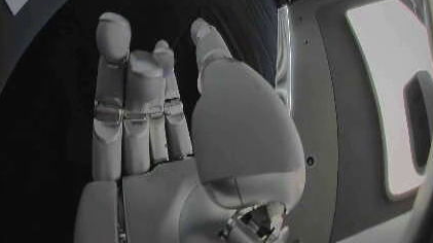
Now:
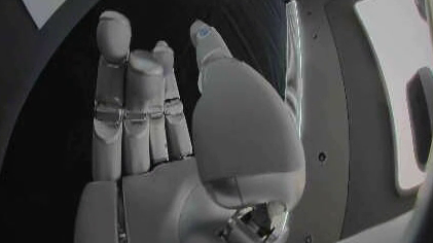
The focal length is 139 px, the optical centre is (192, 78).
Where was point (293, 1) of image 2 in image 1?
[285, 6]
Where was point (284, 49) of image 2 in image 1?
[274, 53]
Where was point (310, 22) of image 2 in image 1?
[301, 27]
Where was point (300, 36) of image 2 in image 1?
[291, 41]
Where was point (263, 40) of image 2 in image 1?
[254, 43]
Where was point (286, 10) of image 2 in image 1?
[278, 15]
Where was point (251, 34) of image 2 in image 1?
[241, 36]
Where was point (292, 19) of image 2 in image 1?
[284, 23]
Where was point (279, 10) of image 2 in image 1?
[270, 15]
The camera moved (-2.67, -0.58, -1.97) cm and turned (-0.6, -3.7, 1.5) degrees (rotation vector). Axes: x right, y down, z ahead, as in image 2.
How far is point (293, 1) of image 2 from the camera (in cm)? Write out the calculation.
In image 1: (285, 6)
Lens distortion: too large to triangulate
Depth: about 208.8 cm
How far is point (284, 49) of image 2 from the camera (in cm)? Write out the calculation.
In image 1: (274, 53)
Lens distortion: too large to triangulate
Depth: about 164.1 cm
